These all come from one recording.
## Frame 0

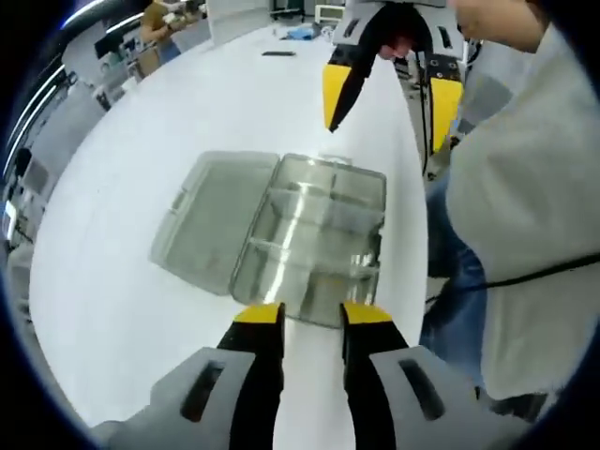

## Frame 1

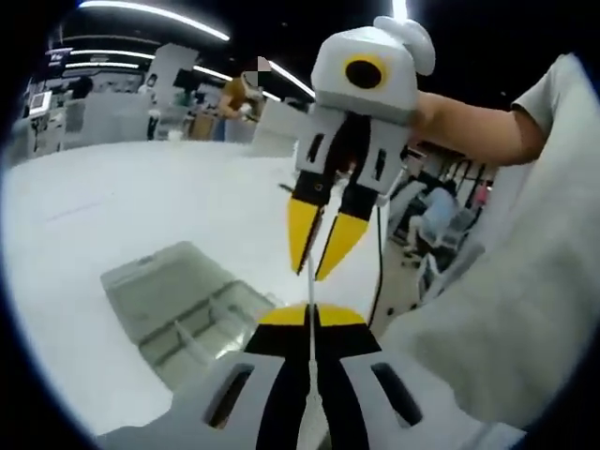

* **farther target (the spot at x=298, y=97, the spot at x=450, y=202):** The spot at x=298, y=97
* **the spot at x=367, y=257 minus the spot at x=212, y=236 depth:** 165 mm
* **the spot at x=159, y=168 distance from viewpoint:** 521 mm
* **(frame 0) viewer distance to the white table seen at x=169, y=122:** 325 mm
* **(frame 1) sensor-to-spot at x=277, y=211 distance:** 572 mm
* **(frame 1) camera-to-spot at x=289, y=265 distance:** 377 mm
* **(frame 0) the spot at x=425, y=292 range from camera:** 194 mm
